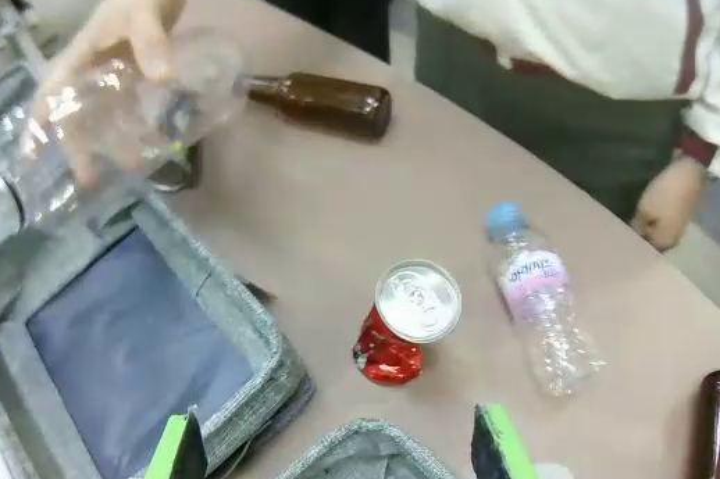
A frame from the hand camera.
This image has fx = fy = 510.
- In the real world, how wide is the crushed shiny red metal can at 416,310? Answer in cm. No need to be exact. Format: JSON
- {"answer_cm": 4}
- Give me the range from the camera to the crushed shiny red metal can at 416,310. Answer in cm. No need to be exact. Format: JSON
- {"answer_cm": 29}
